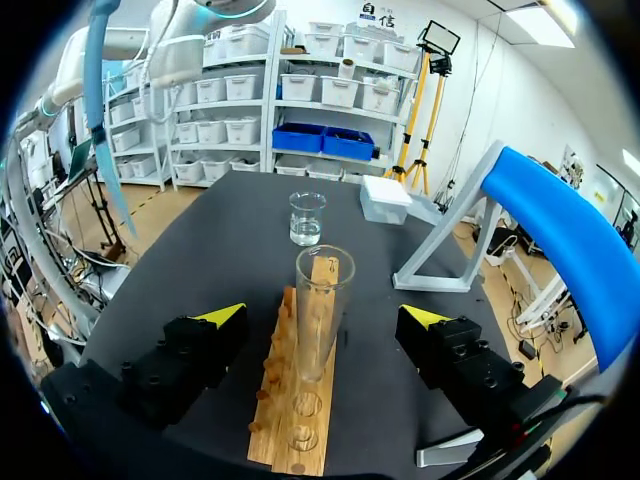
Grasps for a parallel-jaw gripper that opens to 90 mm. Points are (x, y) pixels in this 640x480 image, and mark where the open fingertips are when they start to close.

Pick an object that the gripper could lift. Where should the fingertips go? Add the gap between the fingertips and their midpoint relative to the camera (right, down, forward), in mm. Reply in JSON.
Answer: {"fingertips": [[283, 212], [329, 216]], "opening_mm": 84, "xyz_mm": [-32, -34, 381]}

